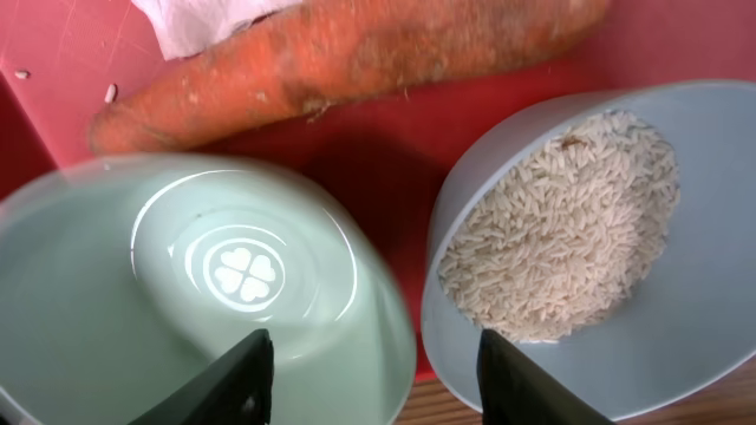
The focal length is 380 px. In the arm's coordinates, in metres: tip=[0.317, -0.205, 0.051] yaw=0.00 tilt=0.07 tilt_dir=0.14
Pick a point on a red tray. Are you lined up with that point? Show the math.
Red tray: pixel (395, 139)
Where the gripper would land: (365, 239)
Offset right in the image ≈ 0.010 m
Offset up in the image ≈ 0.038 m
Image right, in the arm's axes = (cos(yaw), sin(yaw)) = (cos(0.00), sin(0.00)) = (1.000, 0.000)
Image up, in the arm's axes = (-sin(yaw), cos(yaw)) = (0.000, 1.000)
Move = offset right * image right + offset up * image up = 0.010 * (1.000, 0.000) + 0.038 * (0.000, 1.000) = (0.010, 0.038) m
Target = tip + move = (0.317, -0.205) + (0.010, 0.038) = (0.327, -0.167) m
Length of the move = sqrt(0.010^2 + 0.038^2) = 0.039 m
Lined up (within 0.02 m)? 0.039 >= 0.02, so no
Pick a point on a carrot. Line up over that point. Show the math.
Carrot: pixel (334, 52)
Where the gripper would land: (365, 239)
Offset right in the image ≈ -0.008 m
Offset up in the image ≈ 0.067 m
Image right, in the arm's axes = (cos(yaw), sin(yaw)) = (cos(0.00), sin(0.00)) = (1.000, 0.000)
Image up, in the arm's axes = (-sin(yaw), cos(yaw)) = (0.000, 1.000)
Move = offset right * image right + offset up * image up = -0.008 * (1.000, 0.000) + 0.067 * (0.000, 1.000) = (-0.008, 0.067) m
Target = tip + move = (0.317, -0.205) + (-0.008, 0.067) = (0.309, -0.138) m
Length of the move = sqrt((-0.008)^2 + 0.067^2) = 0.067 m
Already lined up (within 0.02 m)? 0.067 >= 0.02, so no
